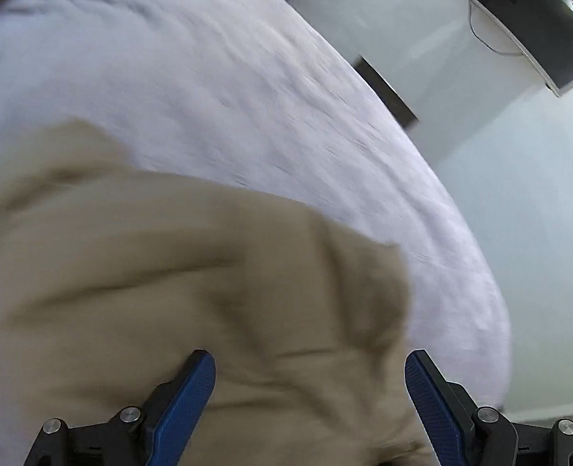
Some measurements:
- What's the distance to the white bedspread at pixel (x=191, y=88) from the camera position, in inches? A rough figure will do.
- 15 in.
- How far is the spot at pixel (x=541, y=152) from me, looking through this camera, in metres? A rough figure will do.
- 0.77 m.
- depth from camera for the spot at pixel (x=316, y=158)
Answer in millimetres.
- 418 mm.
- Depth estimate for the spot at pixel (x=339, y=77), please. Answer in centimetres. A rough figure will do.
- 53 cm.
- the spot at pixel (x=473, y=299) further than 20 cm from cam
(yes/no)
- Yes.
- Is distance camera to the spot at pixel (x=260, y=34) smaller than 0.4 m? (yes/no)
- No.
